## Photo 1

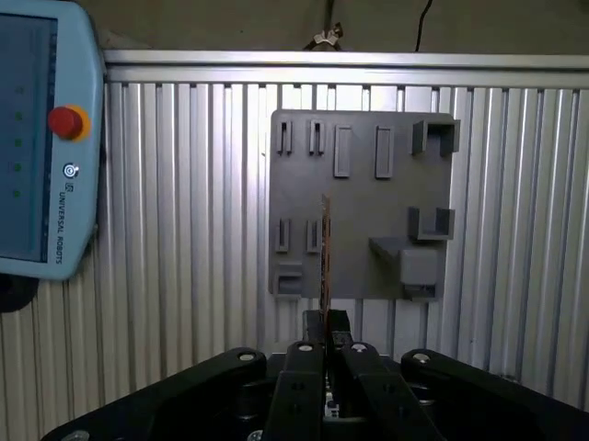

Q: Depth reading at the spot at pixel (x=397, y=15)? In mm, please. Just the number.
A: 1128
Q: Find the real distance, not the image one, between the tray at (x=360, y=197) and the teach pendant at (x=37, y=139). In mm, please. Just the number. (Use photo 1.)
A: 359
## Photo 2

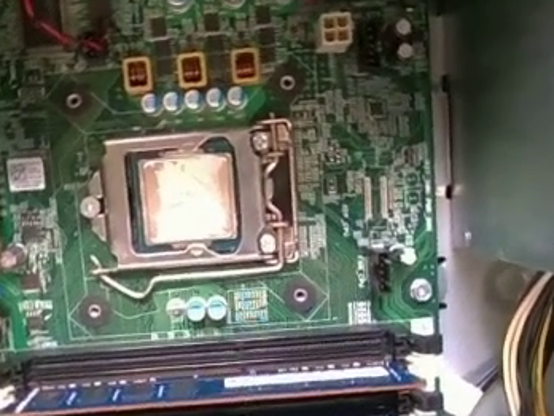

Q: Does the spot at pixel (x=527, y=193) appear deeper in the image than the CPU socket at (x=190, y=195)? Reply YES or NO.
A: NO.
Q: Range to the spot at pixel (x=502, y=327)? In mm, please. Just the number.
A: 247
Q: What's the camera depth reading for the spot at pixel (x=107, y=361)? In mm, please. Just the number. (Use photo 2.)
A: 216
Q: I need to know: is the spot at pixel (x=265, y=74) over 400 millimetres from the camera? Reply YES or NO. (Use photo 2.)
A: NO.
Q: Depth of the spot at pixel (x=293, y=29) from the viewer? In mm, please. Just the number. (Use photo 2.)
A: 225
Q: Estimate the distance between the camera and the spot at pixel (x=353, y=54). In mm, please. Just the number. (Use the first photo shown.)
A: 408
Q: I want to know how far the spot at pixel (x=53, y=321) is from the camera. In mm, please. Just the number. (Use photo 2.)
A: 219
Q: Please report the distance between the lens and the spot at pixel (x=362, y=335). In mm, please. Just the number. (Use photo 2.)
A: 226
